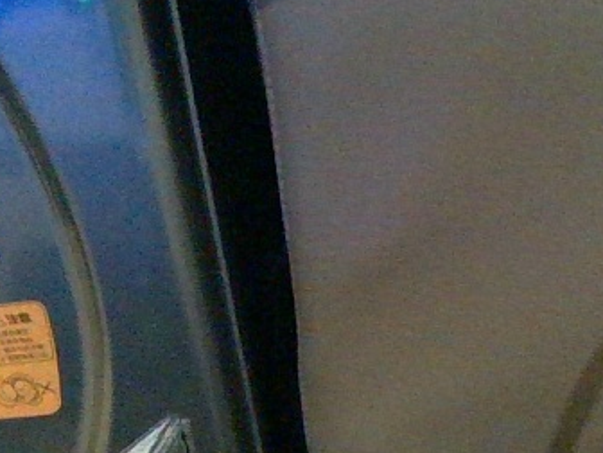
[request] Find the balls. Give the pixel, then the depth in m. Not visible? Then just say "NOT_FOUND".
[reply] NOT_FOUND
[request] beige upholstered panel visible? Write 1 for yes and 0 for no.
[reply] 1
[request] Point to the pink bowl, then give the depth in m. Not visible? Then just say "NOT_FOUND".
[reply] NOT_FOUND
